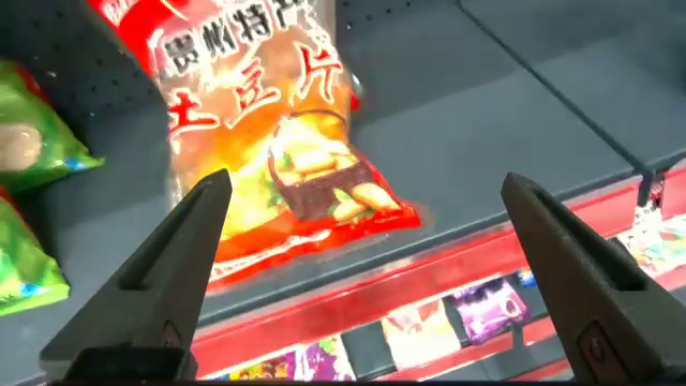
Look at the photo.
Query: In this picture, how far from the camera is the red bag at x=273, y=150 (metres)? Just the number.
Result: 0.236
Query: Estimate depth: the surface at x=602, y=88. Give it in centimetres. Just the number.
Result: 30.6
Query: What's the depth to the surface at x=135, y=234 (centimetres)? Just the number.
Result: 31.5
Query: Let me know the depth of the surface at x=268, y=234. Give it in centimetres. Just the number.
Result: 24.9
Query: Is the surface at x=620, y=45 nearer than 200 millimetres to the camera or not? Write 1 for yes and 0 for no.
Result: 0
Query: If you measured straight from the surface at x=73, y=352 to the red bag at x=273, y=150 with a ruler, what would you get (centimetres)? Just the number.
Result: 18.5
